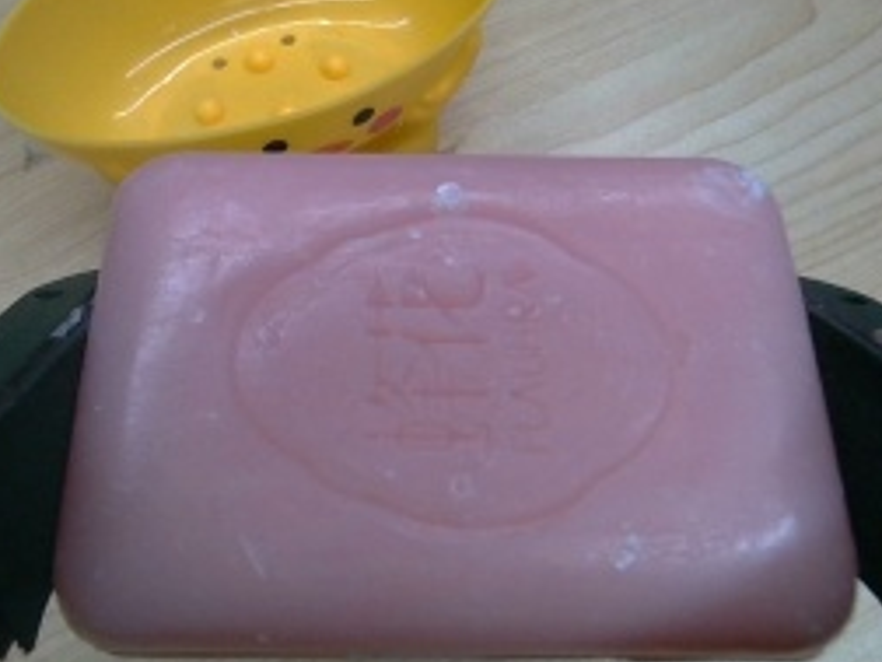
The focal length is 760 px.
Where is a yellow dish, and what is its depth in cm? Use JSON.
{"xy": [260, 26], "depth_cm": 21.4}
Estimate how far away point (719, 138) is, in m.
0.227
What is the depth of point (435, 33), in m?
0.206
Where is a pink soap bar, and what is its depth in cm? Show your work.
Location: (449, 439)
Endpoints: (83, 403), (821, 408)
Size in pixels = sqrt((821 - 83)**2 + (408 - 403)**2) = 738 px
Physical size ~ 7.4 cm
Distance from the camera = focal length * physical size / size in pixels = 760 * 7.4 / 738 = 7.6 cm
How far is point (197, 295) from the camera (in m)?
0.078
